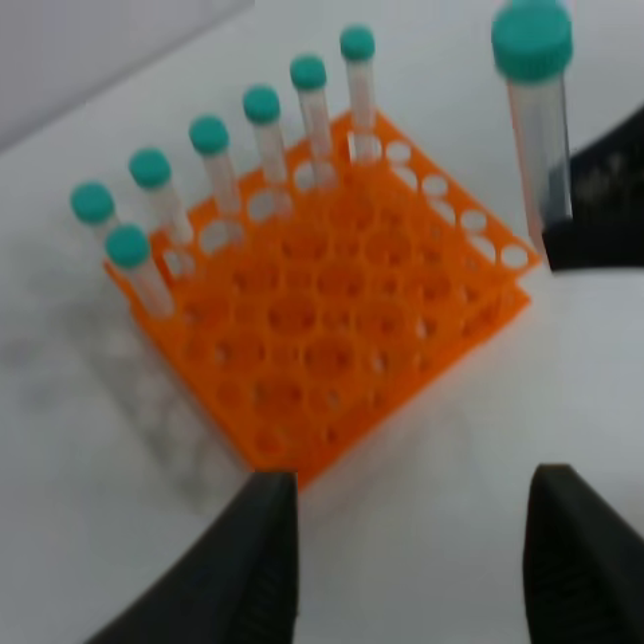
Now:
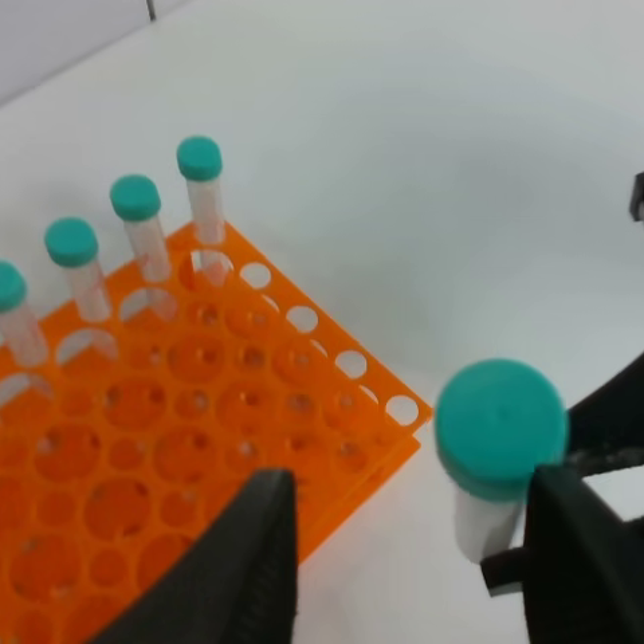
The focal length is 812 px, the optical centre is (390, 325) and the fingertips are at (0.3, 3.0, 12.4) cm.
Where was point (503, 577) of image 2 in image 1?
[562, 254]
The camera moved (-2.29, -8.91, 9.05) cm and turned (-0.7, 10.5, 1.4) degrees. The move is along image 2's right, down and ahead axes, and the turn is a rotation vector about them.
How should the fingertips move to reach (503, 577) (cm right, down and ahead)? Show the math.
Same point in image 1: (562, 254)
Lens distortion: small
Without the rotation = (562, 254) rotated by (0.7, -10.5, -1.4) degrees = (409, 243)
Disparity in y = 243 − 577 = -334 px
Pixels from centre = 243 − 325 = -82 px
Depth = (focal length × move down − pixels from centre × move ahead) / disparity = (812 × (-8.91) − (-82) × 9.05) / (-334) = (-7234.92 − (-742.1)) / (-334) = -6492.82 / (-334) = 19.4 cm
Right of the camera = (x − centre x) × depth / focal length = (503 − 390) × 19.4 / 812 = 2.7 cm
Down from the camera = (y − centre y) × depth / focal length = (577 − 325) × 19.4 / 812 = 6.0 cm
From the fingertips = (right, down, depth) − fingertips = (2.7, 6.0, 19.4) − (0.3, 3.0, 12.4) = (2.4, 3.0, 7.0) cm
Between the fingers? no
